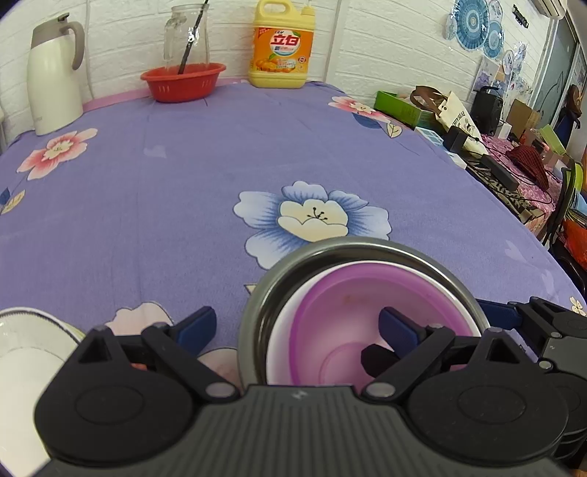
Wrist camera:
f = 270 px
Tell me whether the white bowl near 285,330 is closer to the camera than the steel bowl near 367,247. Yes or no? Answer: Yes.
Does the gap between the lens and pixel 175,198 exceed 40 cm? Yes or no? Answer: No.
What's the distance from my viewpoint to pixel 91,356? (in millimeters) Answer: 65 mm.
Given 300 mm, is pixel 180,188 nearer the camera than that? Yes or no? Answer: Yes.
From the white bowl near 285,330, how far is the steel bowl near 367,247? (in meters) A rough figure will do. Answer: 0.07 m.
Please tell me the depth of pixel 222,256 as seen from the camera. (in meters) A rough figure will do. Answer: 0.20 m.
